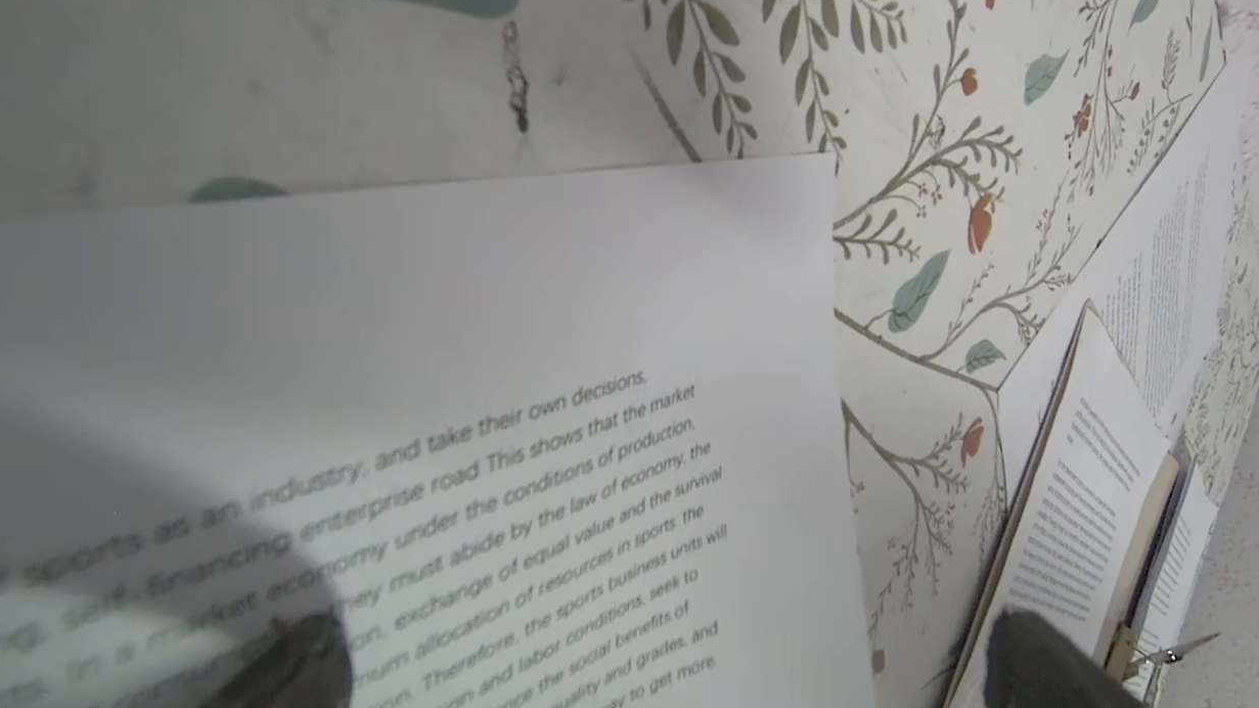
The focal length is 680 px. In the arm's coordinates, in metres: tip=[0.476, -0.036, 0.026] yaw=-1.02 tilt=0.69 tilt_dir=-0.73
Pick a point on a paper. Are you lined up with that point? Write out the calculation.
Paper: at (465, 412)
Spot straight below the gripper: (547, 522)
Offset right in the image ≈ -0.012 m
Offset up in the image ≈ 0.024 m
Image right, in the arm's axes = (cos(yaw), sin(yaw)) = (cos(-1.02), sin(-1.02)) = (0.523, -0.852)
Image up, in the arm's axes = (-sin(yaw), cos(yaw)) = (0.852, 0.523)
Move = offset right × image right + offset up × image up = -0.012 × (0.523, -0.852) + 0.024 × (0.852, 0.523) = (0.014, 0.023) m
Target = tip + move = (0.476, -0.036) + (0.014, 0.023) = (0.490, -0.013) m
Length of the move = √(0.014² + 0.023²) = 0.027 m
Lined up (within 0.02 m)? 0.027 ≥ 0.02, so no
